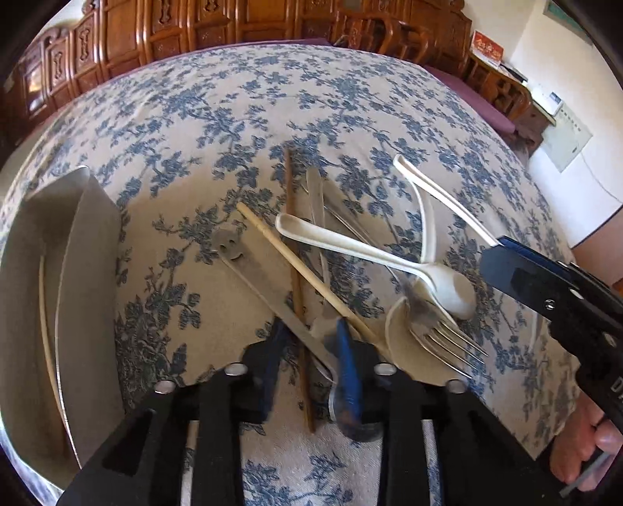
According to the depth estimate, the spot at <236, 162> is 18.1cm from the camera.
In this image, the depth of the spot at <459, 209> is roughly 12.0cm.
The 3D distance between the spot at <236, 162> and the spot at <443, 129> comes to 28.6cm.
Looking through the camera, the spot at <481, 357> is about 13.4cm away.
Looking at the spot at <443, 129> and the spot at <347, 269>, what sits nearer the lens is the spot at <347, 269>.
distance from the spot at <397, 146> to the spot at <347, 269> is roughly 16.0cm
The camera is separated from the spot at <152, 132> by 19.5cm.
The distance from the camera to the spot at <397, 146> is 21.9cm.
